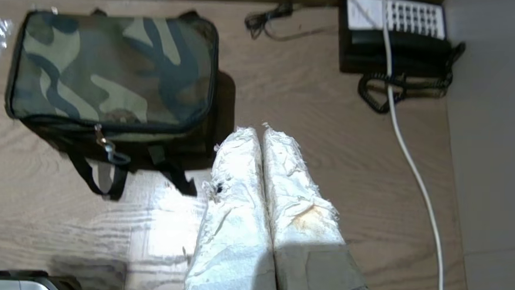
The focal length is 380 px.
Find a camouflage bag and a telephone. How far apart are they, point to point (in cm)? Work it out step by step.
Camouflage bag: pixel (111, 88), depth: about 57.1 cm
Telephone: pixel (425, 55), depth: about 71.9 cm
Gap across the image: about 56.2 cm
Depth gap = 71.9 - 57.1 = 14.8 cm
Straight-line distance = sqrt(gap across the image^2 + depth gap^2) = sqrt(56.2^2 + 14.8^2) = 58.1 cm
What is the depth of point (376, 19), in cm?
74.0
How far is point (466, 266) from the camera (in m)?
0.650
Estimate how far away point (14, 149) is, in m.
0.730
